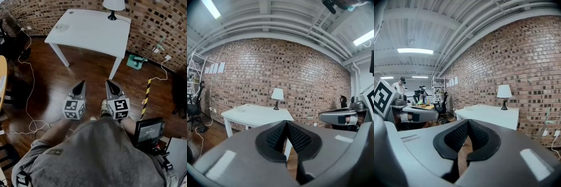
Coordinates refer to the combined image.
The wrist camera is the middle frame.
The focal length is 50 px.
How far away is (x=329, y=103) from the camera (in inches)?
43.87

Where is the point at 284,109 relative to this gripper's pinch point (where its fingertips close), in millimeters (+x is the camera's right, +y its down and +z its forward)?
(58, 239, 899)

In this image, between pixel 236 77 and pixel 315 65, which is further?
pixel 315 65

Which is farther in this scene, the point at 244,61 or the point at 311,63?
the point at 311,63

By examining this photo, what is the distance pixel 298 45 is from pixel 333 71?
1.234m

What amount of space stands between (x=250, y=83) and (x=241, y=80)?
0.708 feet

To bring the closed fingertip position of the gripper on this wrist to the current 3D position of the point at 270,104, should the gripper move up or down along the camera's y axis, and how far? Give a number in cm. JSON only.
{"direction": "down", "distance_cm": 15.0}

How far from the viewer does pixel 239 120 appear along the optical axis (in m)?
0.427

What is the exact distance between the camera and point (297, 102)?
1.057 meters

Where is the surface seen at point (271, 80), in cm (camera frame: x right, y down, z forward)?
(-17.1, -24.5, 102.6)

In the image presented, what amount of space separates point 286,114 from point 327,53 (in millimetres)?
2094

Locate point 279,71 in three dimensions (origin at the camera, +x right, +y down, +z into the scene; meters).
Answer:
(-0.022, -0.441, 1.035)

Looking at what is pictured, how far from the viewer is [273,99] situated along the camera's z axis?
1029mm

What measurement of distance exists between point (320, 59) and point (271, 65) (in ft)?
4.175

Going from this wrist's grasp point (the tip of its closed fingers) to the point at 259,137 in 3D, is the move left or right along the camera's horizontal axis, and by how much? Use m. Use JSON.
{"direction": "left", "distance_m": 0.043}

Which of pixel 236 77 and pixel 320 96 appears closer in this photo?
pixel 236 77

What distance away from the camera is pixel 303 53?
1.072 meters

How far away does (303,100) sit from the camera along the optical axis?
1.065 metres

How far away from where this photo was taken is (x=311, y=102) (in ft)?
3.534

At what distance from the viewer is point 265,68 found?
1.019 metres

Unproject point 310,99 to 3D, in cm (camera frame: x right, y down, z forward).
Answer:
(65.4, 12.4, 107.6)

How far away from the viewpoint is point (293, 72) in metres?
1.052

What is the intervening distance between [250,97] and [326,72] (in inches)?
73.50

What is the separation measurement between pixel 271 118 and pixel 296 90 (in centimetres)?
71.4

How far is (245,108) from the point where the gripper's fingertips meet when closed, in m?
0.834
